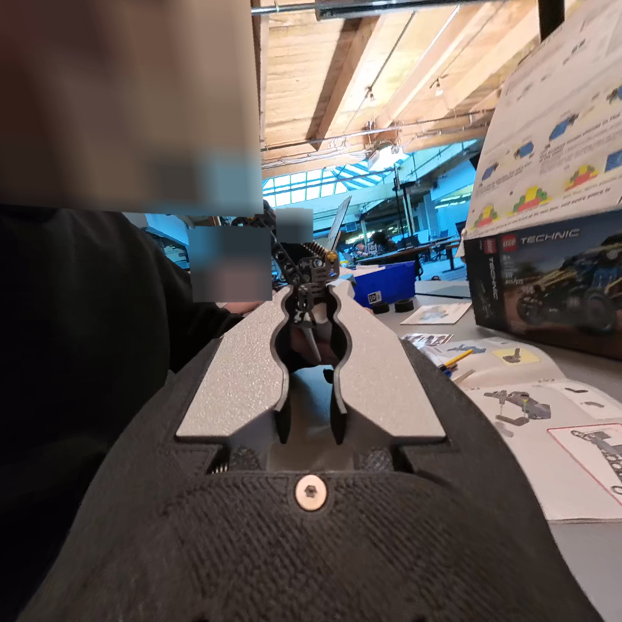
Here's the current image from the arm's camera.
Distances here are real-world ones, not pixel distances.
### Please compute the straight-line distance between the spot at [524, 454] and the spot at [340, 298].
17.5 centimetres

### how about the spot at [340, 298], is it farther than 8 centimetres from the camera
(Y/N)
Y

### What's the range from the camera to the spot at [349, 463]?
20.7 centimetres or so.

### Of the spot at [405, 513] and the spot at [589, 453], which one is farther from the camera?
The spot at [589, 453].

### In this photo, does the spot at [524, 454] lie less than 35 centimetres from the point the shot was taken from? (Y/N)
Y

### Checking: how far is the spot at [496, 556] from my camera right now?
Looks like 4.2 centimetres.

### How far is the spot at [340, 5] from where the picture was taken?
Depth: 225.9 centimetres.

### What's the as-the-crow-flies distance from the spot at [496, 556] to the spot at [349, 463]?
I get 18.4 centimetres.

